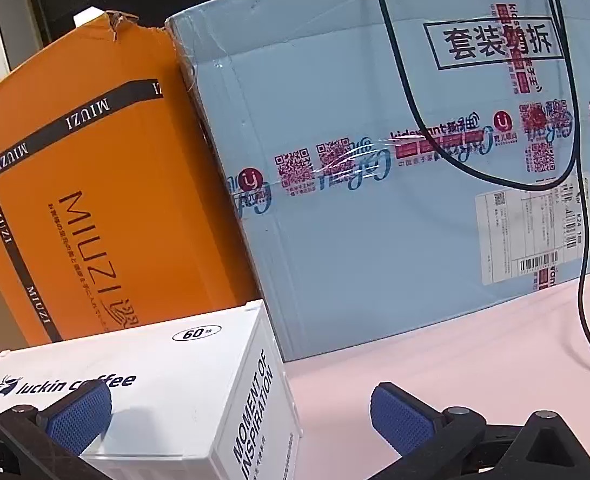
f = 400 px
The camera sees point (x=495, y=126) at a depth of 276 mm.
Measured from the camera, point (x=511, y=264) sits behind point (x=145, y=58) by 63 mm.
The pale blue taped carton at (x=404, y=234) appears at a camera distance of 294 mm.
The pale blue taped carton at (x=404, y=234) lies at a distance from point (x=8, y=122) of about 307 mm.
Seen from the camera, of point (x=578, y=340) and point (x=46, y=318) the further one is point (x=46, y=318).
